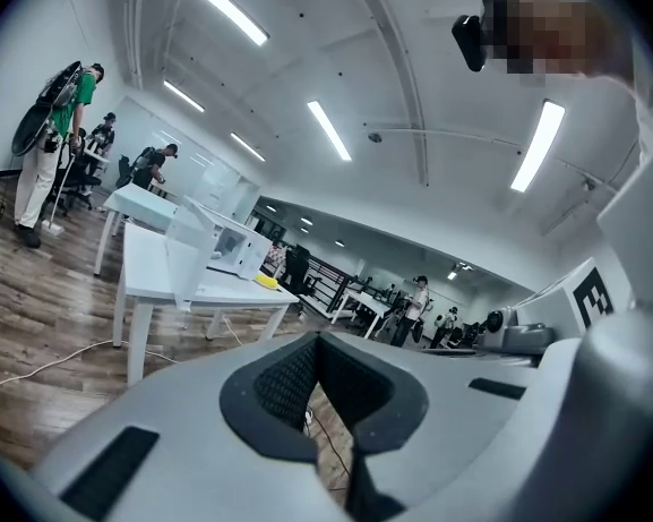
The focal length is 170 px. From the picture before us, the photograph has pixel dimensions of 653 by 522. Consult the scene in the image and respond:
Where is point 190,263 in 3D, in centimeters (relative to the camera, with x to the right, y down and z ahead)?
(-33.3, 1.0, 35.0)

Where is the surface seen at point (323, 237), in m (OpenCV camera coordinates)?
(-0.113, -0.812, 5.757)

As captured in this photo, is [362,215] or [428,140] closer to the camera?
[428,140]

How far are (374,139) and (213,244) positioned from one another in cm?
241.3

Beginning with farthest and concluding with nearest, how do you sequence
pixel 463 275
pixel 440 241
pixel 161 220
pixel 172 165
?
1. pixel 463 275
2. pixel 172 165
3. pixel 440 241
4. pixel 161 220

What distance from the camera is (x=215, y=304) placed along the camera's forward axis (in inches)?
22.07

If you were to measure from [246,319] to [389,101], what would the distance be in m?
3.650

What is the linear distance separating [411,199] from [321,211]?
6.942 feet

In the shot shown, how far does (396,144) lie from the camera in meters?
2.657

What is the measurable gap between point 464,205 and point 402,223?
125.9 centimetres

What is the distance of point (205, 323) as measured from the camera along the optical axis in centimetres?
136.7

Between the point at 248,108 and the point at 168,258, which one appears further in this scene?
the point at 248,108

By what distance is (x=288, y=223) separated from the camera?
6.179 m

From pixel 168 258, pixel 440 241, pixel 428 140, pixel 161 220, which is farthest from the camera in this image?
pixel 440 241

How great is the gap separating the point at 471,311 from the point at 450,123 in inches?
195.96

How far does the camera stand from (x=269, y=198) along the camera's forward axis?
17.588 feet

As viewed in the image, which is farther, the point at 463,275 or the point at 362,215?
the point at 463,275

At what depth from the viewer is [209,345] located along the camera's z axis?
3.795 ft

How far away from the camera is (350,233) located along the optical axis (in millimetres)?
5401

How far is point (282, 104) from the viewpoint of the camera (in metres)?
2.878

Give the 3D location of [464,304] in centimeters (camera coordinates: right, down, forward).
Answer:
(418.0, 135.6, 438.1)

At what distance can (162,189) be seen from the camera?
3.186 m

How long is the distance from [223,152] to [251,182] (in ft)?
4.654
